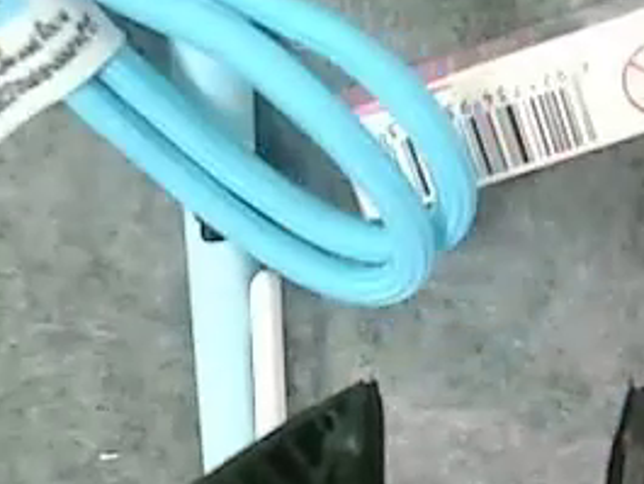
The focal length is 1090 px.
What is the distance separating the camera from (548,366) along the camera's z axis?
0.171m

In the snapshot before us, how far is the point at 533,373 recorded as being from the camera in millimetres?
172

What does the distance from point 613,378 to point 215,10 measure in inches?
3.30

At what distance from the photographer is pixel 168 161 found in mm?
155

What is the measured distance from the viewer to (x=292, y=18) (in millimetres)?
138

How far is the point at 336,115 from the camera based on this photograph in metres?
0.142

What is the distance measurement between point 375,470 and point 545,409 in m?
0.060

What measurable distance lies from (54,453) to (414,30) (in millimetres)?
91

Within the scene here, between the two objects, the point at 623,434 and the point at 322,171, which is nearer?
the point at 623,434

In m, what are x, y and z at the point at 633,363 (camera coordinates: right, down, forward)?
(0.049, 0.019, 0.169)

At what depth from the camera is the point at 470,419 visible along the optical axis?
6.92 inches

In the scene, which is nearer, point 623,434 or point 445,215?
point 623,434

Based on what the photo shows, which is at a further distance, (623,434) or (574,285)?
(574,285)

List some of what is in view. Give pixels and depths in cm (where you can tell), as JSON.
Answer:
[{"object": "small barcoded box", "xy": [591, 93], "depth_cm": 14.1}, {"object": "looped blue cord", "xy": [373, 254]}]

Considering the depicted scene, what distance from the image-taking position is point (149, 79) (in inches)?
6.00

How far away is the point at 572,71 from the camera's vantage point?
0.462ft

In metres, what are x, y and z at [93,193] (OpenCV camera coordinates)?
(-0.034, -0.007, 0.170)
